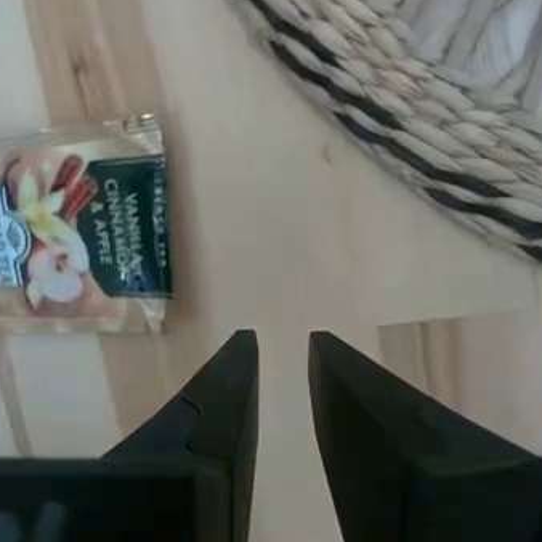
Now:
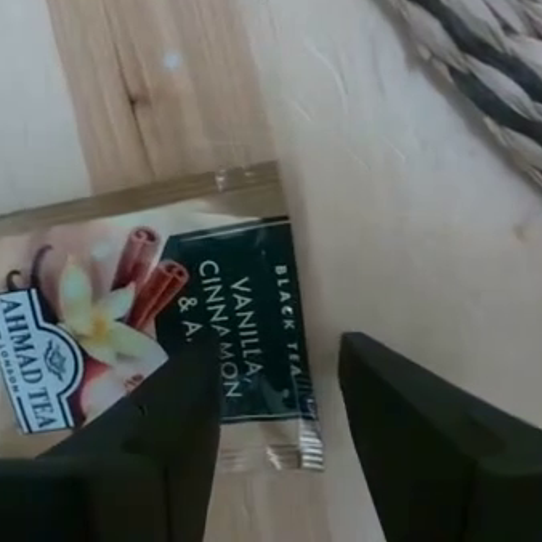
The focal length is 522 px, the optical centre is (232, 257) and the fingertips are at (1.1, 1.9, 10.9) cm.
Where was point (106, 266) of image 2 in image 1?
[48, 177]
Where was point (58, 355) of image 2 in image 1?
[15, 233]
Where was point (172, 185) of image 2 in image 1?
[97, 126]
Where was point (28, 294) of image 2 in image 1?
[0, 190]
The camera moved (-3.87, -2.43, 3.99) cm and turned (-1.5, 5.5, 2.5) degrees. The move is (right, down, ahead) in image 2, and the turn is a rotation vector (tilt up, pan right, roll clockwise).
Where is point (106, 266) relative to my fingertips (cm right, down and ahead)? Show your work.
Match in image 1: (48, 177)
Lens distortion: small
Without the rotation = (48, 177) rotated by (1.5, -5.5, -2.5) degrees = (-15, 169)
Parallax in x = -15 - 106 = -121 px
Pixels from centre = -15 - 232 = -247 px
Depth = (focal length * move right - pixels from centre * move ahead) / parallax = (522 * (-3.87) - (-247) * 3.99) / (-121) = (-2020.14 - (-985.53)) / (-121) = -1034.61 / (-121) = 8.6 cm
Right of the camera = (x - centre x) * depth / focal length = (106 - 232) * 8.6 / 522 = -2.1 cm
Down from the camera = (y - centre y) * depth / focal length = (266 - 257) * 8.6 / 522 = 0.1 cm
Offset = (right, down, depth) - fingertips = (-2.1, 0.1, 8.6) - (1.1, 1.9, 10.9) = (-3.2, -1.8, -2.3) cm
Between the fingers? no
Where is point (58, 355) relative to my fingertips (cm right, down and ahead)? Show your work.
Match in image 1: (15, 233)
Lens distortion: small
Without the rotation = (15, 233) rotated by (1.5, -5.5, -2.5) degrees = (-48, 229)
Parallax in y = 229 - 355 = -126 px
Pixels from centre = 229 - 257 = -28 px
Depth = (focal length * move down - pixels from centre * move ahead) / parallax = (522 * (-2.43) - (-28) * 3.99) / (-126) = (-1268.46 - (-111.72)) / (-126) = -1156.74 / (-126) = 9.2 cm
Right of the camera = (x - centre x) * depth / focal length = (58 - 232) * 9.2 / 522 = -3.1 cm
Down from the camera = (y - centre y) * depth / focal length = (355 - 257) * 9.2 / 522 = 1.7 cm
Offset = (right, down, depth) - fingertips = (-3.1, 1.7, 9.2) - (1.1, 1.9, 10.9) = (-4.2, -0.2, -1.7) cm
Between the fingers? maybe
